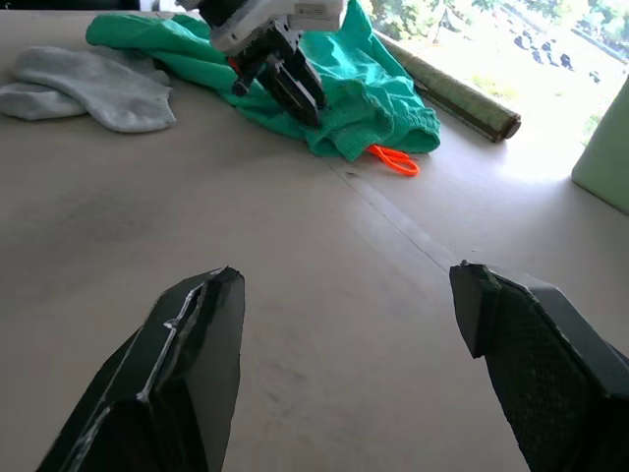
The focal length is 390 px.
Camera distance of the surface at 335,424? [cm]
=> 18.0 centimetres
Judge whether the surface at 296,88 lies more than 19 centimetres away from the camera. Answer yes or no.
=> Yes
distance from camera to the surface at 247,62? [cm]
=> 31.8 centimetres
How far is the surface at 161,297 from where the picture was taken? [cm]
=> 7.6 centimetres
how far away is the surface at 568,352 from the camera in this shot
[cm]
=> 6.1 centimetres
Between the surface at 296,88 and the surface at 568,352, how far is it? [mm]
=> 317 millimetres
